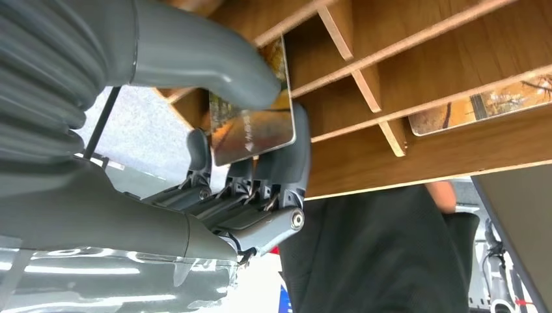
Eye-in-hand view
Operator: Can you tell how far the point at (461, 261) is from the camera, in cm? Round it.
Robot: It's roughly 61 cm from the lens.
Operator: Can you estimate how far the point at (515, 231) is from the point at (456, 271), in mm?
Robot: roughly 597 mm
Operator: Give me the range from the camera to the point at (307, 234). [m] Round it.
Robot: Somewhere near 0.67 m.
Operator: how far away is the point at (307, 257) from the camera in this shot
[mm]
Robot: I'd estimate 656 mm.
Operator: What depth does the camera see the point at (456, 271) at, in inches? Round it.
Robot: Around 23 in.
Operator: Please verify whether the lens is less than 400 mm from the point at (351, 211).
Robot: no
